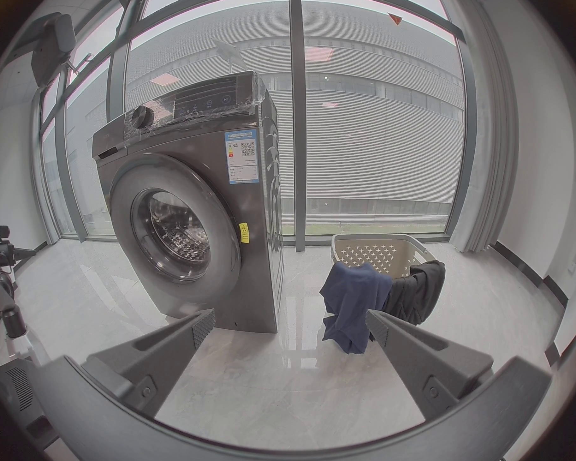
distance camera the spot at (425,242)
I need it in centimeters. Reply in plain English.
In this image, the depth of the spot at (425,242) is roughly 120.2 centimeters.
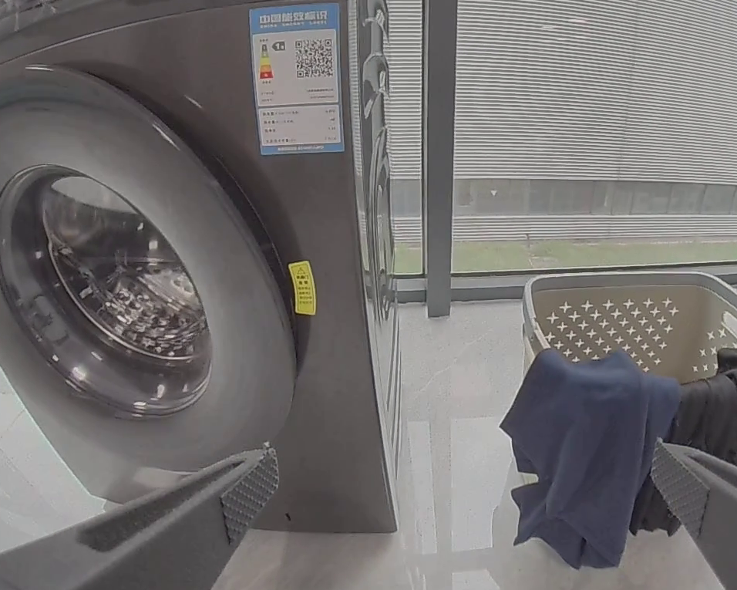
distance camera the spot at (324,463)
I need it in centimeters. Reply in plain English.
In this image, the depth of the spot at (324,463) is roughly 50.6 centimeters.
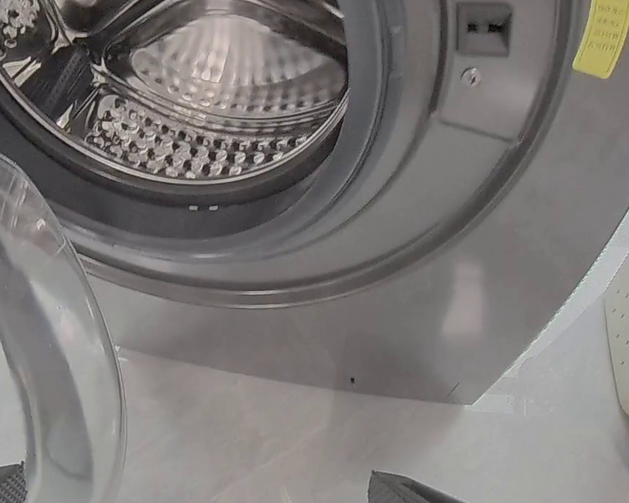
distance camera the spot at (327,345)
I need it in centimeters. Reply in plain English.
In this image, the depth of the spot at (327,345) is roughly 38.2 centimeters.
